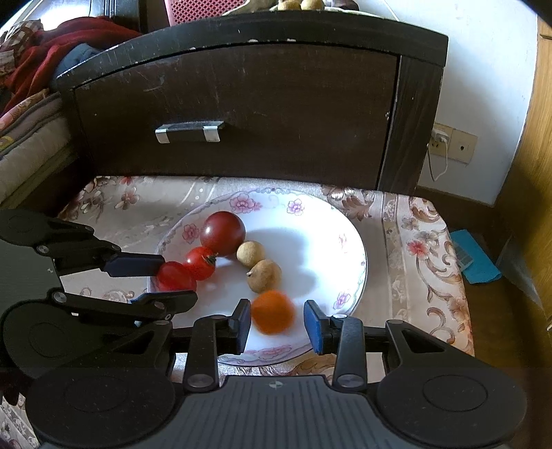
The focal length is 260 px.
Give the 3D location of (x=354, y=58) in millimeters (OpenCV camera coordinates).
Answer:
(72, -173, 187)

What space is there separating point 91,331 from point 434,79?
31.6 centimetres

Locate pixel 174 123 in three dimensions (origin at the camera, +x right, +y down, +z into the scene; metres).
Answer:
(-0.129, -0.149, 0.277)

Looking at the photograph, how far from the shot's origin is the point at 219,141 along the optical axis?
28.4 cm

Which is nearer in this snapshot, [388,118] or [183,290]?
[183,290]

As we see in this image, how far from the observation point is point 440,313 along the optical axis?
0.184 metres

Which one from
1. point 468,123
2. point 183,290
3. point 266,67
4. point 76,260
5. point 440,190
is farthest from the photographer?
point 440,190

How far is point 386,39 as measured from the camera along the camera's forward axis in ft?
0.533

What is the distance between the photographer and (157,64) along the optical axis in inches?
8.75

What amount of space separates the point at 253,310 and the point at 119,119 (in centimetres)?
33.5

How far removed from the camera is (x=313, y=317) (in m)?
0.110

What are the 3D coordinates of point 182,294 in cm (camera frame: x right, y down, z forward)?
(-6.6, 3.5, 16.7)

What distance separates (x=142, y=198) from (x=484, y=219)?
89.6 cm

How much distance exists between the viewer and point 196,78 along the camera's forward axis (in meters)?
0.233

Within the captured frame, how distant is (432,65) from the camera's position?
0.165 meters

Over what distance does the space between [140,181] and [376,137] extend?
32.5 cm

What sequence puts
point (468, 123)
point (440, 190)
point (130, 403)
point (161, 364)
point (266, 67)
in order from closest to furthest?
point (130, 403)
point (161, 364)
point (266, 67)
point (468, 123)
point (440, 190)

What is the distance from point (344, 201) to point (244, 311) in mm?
197

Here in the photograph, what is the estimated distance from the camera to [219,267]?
0.230 metres

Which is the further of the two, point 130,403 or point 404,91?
point 404,91

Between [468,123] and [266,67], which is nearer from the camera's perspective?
[266,67]

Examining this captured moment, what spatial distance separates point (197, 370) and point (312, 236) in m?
0.193

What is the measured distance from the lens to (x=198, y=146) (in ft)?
0.964
